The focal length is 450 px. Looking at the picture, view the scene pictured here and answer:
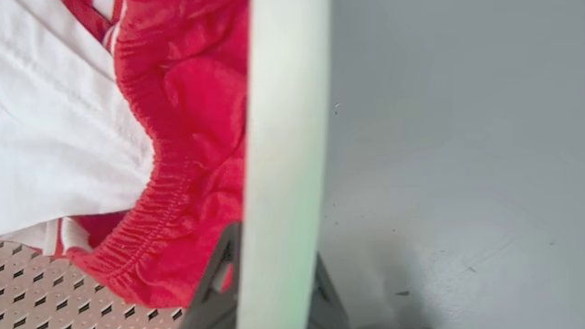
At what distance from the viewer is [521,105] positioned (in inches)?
10.86

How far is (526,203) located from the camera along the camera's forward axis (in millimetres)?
278

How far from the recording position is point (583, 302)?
28.1 cm

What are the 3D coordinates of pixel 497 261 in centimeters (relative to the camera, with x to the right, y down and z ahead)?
(12.5, 6.0, 28.2)

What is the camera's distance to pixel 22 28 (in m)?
0.183

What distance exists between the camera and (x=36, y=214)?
7.46 inches

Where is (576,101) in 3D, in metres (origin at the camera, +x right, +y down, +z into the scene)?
(0.161, -0.035, 0.274)

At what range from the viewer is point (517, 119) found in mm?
277

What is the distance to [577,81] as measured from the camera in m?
0.273

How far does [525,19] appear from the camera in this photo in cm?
26.9

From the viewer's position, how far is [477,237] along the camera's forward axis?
285mm
